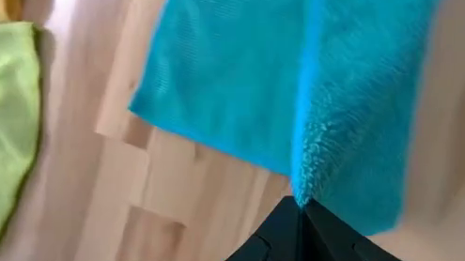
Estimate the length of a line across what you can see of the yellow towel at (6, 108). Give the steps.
True span ≈ 15.0 cm
Endpoints: (6, 23), (6, 222)
Apparent span = 222 − 23 = 199 px
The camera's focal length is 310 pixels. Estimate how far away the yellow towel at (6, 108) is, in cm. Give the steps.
Depth = focal length × true span / apparent span = 310 × 15.0 / 199 = 23.4 cm
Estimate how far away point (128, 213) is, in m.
0.220
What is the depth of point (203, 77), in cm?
20.9
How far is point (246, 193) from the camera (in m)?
0.207
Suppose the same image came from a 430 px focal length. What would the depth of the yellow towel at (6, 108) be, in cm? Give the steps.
Depth = focal length × true span / apparent span = 430 × 15.0 / 199 = 32.4 cm
